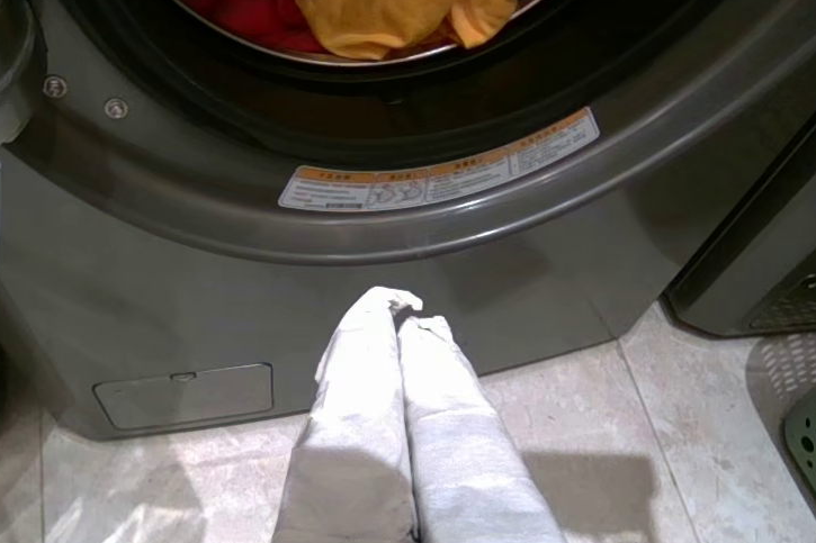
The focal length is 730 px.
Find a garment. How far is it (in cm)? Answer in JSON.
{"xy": [375, 0], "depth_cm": 47.7}
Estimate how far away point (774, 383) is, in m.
0.796
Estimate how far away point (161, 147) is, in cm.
42.7
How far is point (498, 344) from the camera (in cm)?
71.6
